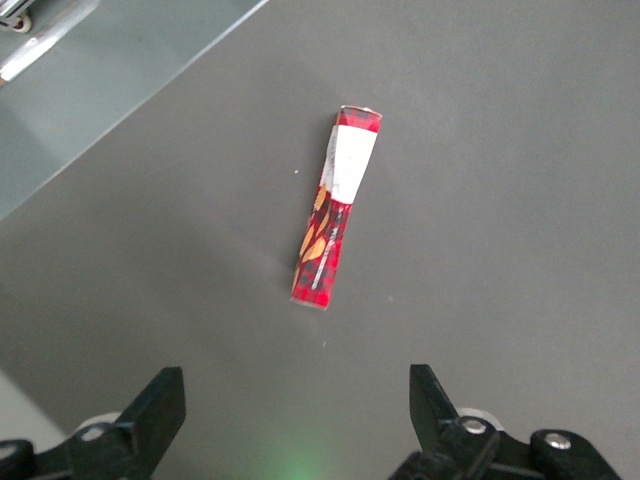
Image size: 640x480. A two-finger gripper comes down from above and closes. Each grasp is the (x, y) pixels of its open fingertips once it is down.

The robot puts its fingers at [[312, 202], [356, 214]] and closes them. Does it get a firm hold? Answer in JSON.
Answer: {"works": true}

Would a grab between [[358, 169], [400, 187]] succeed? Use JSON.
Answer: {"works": false, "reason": "finger_hits_object"}

